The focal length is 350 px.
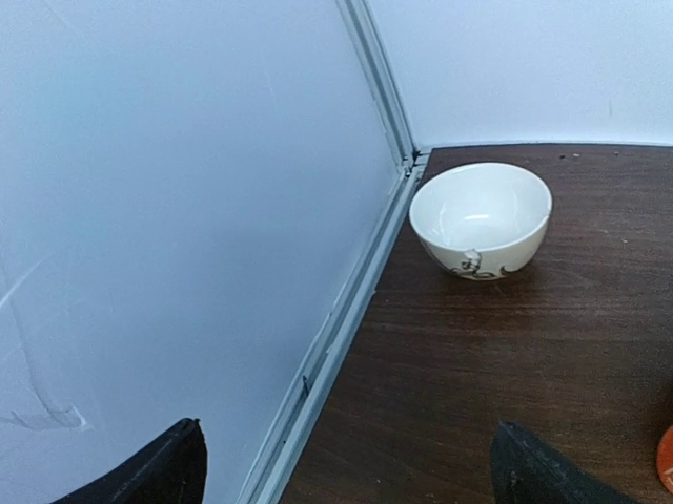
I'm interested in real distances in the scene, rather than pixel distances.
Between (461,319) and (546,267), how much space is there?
92mm

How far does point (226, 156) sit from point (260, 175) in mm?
39

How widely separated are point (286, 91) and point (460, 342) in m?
0.274

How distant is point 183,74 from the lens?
0.212m

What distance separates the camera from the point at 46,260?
14.5 centimetres

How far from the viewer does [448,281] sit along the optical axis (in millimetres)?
305

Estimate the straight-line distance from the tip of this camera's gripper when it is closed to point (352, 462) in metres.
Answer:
0.153

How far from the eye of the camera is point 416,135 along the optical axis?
522 millimetres

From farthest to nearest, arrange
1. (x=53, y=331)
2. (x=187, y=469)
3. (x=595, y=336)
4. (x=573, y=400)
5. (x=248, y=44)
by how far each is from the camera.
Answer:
(x=248, y=44) → (x=595, y=336) → (x=573, y=400) → (x=53, y=331) → (x=187, y=469)

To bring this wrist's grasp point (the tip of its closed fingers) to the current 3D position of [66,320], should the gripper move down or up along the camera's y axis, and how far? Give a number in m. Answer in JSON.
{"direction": "up", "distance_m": 0.020}

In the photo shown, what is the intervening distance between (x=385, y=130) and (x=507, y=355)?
1.203 feet

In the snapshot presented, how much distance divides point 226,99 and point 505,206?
10.08 inches

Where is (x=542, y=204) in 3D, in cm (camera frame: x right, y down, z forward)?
(15.7, -4.7, 25.1)

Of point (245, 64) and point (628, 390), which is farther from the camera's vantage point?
point (245, 64)

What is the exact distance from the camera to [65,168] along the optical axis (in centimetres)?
15.0

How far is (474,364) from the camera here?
0.790ft

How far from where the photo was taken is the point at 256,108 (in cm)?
27.9

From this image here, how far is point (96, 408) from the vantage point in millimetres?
166

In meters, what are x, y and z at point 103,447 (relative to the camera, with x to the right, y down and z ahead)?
(-0.152, 0.116, 0.165)

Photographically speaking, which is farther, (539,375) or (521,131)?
(521,131)

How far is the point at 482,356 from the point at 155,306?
0.233 m

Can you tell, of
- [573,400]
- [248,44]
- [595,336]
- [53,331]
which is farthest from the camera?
[248,44]

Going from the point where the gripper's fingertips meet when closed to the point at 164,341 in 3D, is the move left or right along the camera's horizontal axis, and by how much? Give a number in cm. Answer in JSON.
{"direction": "left", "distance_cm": 12.3}

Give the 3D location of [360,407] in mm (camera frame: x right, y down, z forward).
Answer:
(11, 108, 249)

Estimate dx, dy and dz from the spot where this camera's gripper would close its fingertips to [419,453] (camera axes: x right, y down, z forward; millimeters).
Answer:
(48, 74, 116)

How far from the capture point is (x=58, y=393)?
0.477 ft

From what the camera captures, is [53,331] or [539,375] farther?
[539,375]
